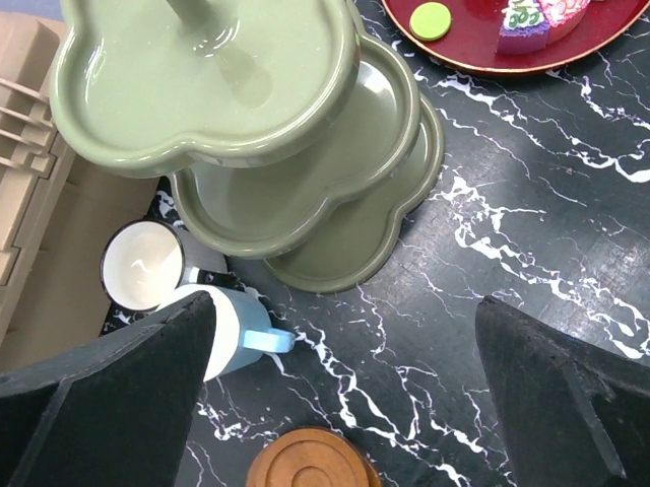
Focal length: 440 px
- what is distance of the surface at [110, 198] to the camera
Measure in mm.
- The surface at [110, 198] appears at a camera distance of 458 mm.
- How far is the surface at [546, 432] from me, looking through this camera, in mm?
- From the lens, the surface at [546, 432] is about 92 mm away.
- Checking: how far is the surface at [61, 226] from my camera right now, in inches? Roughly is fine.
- In this image, the depth of the surface at [61, 226] is roughly 16 in.
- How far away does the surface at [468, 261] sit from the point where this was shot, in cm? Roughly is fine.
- The surface at [468, 261] appears at a camera distance of 44 cm.
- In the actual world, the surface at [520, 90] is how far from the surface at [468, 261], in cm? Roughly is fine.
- The surface at [520, 90] and the surface at [468, 261] sit about 19 cm from each other.
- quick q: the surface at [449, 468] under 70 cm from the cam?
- Yes
